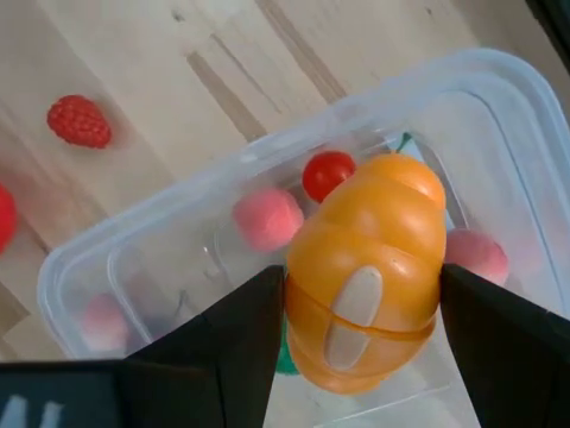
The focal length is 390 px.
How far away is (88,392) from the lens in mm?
38

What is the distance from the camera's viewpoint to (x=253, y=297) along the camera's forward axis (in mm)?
84

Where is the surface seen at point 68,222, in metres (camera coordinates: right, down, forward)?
(-0.122, 0.005, 0.234)

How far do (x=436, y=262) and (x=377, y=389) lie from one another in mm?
159

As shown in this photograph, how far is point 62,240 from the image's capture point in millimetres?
238

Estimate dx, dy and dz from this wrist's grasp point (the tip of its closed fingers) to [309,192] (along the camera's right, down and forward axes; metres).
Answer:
(-0.012, -0.029, 0.071)

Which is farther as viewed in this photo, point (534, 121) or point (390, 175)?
point (534, 121)

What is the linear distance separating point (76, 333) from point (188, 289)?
0.283 ft

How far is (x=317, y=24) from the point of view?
178 mm

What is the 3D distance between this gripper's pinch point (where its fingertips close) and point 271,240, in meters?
0.08

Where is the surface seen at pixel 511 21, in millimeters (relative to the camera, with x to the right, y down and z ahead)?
(100, -85, 159)

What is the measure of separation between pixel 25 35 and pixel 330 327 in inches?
8.60

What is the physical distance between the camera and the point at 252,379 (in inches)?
3.01

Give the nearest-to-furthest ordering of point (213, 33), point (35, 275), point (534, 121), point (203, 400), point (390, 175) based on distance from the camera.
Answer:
point (203, 400), point (390, 175), point (534, 121), point (213, 33), point (35, 275)

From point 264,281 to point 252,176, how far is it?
4.54 inches

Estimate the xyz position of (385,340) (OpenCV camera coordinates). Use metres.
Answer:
(0.024, 0.030, 0.090)

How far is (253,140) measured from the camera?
198mm

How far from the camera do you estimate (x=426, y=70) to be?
6.76 inches

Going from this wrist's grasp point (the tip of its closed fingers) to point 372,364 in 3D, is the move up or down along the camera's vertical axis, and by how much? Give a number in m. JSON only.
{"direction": "down", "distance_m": 0.019}

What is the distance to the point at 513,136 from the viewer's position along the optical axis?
0.17m

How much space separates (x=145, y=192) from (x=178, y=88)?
0.192 feet

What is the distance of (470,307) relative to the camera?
81 mm

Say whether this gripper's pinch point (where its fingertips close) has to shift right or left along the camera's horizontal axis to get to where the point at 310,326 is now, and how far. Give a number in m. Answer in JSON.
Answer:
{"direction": "left", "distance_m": 0.017}

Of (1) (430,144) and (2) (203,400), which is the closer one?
(2) (203,400)

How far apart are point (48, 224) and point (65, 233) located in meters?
0.01

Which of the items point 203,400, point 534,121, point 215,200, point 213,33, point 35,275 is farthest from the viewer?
point 35,275

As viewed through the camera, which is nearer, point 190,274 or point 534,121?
point 534,121
